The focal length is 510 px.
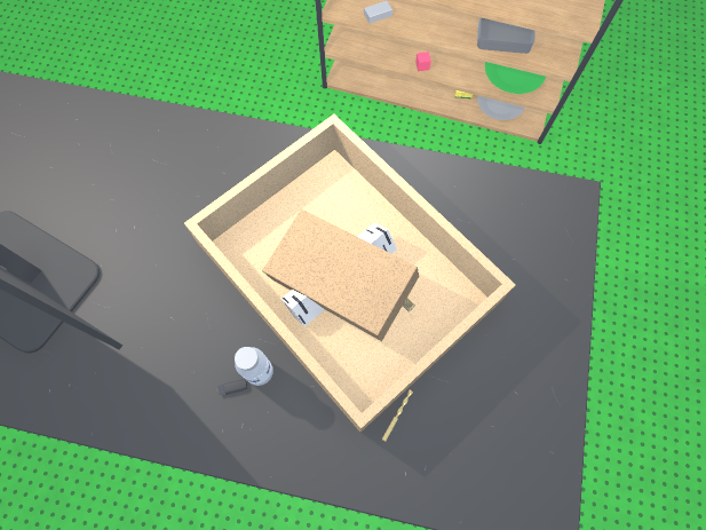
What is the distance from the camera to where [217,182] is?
2.925 feet

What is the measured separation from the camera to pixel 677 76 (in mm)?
2037

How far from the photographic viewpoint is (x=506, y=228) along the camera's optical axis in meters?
0.86

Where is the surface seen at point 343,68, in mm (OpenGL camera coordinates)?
(-36, 769, -2036)

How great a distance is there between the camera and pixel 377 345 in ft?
2.56

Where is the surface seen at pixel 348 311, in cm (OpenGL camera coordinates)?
(-0.7, -6.6, -72.5)

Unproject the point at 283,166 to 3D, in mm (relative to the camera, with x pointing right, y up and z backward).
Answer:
(-113, 158, -833)

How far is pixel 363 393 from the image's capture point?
75.4 centimetres

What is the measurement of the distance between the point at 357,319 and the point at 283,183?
11.47 inches

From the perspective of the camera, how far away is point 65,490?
148.0cm

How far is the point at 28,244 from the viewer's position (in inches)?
32.99

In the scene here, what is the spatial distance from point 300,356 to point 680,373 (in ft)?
4.71

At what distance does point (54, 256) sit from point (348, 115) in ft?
4.44

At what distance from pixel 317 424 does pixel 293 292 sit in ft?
0.64

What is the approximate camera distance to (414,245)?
0.84 m

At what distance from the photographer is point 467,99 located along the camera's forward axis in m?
1.98

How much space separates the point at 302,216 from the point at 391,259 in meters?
0.15

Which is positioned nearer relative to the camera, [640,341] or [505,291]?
[505,291]

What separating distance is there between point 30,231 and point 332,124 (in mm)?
526
